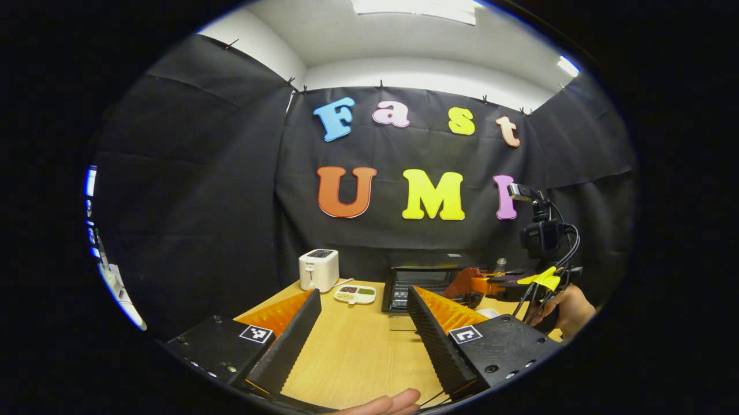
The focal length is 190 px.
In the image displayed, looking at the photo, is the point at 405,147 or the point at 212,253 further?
the point at 405,147

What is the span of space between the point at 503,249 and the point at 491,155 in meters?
0.598

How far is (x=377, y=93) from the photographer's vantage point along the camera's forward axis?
0.965 meters

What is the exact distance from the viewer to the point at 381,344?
333mm

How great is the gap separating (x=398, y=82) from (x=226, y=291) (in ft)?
5.566

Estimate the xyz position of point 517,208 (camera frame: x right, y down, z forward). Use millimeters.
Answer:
(843, -13, 784)

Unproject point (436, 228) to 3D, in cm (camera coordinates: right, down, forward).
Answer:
(33.8, 9.7, 85.3)

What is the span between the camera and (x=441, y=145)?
35.11 inches

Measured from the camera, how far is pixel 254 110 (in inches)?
25.43

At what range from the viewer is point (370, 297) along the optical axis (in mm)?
577

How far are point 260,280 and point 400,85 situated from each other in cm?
158.3

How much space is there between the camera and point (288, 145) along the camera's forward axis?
2.869 feet

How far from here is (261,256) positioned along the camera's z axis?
0.759 metres

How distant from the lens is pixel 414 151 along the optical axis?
0.915m

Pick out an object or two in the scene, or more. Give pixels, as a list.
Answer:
- electric oven [424, 280]

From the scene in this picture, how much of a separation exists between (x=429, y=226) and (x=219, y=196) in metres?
0.950

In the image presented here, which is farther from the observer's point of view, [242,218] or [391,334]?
[242,218]
